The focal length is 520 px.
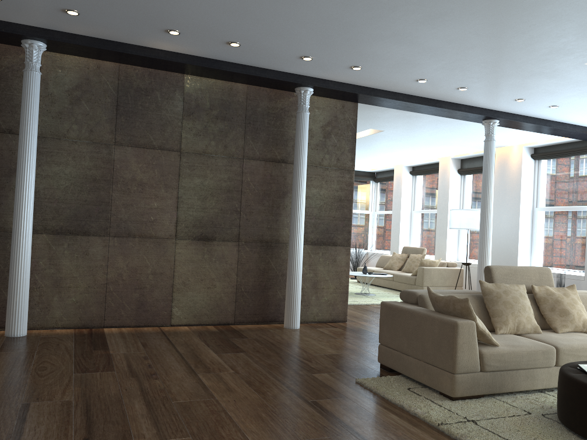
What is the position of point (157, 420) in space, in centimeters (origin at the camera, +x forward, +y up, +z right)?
(307, -119, -81)

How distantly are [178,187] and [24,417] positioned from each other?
3300 millimetres

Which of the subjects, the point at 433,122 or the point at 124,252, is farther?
the point at 433,122

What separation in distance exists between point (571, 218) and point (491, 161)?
2874mm

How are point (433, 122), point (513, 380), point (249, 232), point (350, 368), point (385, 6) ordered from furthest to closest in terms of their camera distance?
1. point (433, 122)
2. point (249, 232)
3. point (350, 368)
4. point (385, 6)
5. point (513, 380)

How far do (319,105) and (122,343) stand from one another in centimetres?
371

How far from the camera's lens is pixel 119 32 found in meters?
5.02

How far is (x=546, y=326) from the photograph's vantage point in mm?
4701

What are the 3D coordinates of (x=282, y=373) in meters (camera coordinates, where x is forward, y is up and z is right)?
(4.21, -1.25, -0.09)

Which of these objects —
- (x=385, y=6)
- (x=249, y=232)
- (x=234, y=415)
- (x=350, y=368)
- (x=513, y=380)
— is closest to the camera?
(x=234, y=415)

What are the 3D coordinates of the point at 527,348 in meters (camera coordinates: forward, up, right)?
(3.94, -0.98, 1.79)

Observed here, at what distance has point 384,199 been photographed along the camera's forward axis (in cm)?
1479

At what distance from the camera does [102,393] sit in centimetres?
350

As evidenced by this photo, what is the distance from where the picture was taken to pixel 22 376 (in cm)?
378

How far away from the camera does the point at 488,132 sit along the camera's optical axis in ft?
24.3

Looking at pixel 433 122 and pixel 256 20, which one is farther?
pixel 433 122

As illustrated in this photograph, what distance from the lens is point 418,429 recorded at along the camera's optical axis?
3.15 m

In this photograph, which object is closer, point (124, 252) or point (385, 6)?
point (385, 6)

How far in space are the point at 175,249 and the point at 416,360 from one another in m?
3.07

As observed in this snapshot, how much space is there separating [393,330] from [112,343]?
104 inches

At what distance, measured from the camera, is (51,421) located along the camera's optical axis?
9.75ft

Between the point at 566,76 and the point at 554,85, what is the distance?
0.34 meters

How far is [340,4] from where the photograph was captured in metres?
4.14
